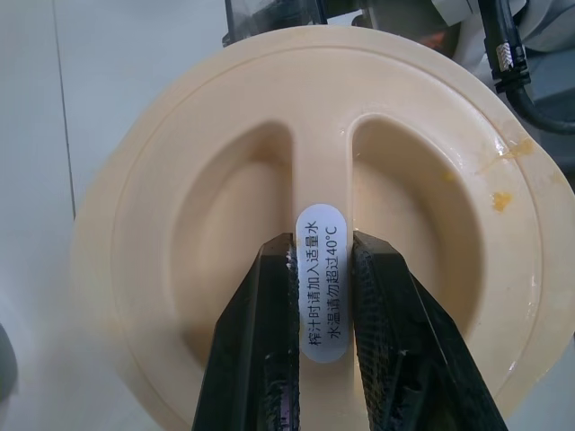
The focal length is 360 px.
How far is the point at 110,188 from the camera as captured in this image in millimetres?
100

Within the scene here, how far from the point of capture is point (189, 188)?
0.100 m

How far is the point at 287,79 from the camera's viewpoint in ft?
0.328

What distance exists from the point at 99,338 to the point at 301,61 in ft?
0.316

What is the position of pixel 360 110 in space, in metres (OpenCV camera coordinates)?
(0.021, -0.030, 0.097)

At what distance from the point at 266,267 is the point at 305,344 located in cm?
2.7

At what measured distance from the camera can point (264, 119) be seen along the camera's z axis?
0.324 feet

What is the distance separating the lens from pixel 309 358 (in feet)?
0.296

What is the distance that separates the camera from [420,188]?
109mm

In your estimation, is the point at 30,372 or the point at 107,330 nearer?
the point at 107,330

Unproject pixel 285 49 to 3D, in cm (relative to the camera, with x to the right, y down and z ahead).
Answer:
(0.0, -4.9, 10.1)

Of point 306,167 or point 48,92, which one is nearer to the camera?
point 306,167

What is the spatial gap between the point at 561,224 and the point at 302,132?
7.6 centimetres

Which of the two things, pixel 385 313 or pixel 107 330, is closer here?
pixel 385 313

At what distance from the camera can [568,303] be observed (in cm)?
9.4

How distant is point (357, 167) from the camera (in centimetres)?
11.2

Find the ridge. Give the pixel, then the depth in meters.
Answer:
(322, 152), 0.095 meters

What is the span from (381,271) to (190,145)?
6.4cm
